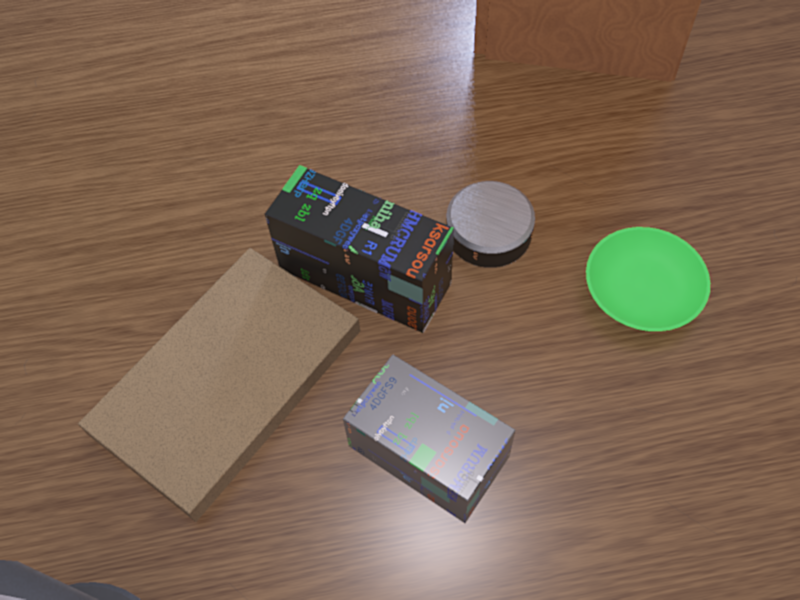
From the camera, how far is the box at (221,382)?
0.771 m
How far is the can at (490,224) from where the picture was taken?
0.835 m
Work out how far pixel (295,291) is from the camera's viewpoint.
0.815 m
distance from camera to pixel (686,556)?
0.709 m
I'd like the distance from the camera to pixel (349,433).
0.730 m
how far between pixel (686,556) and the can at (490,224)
0.340 m
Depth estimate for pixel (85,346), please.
0.822 m
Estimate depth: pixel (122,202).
0.905 m
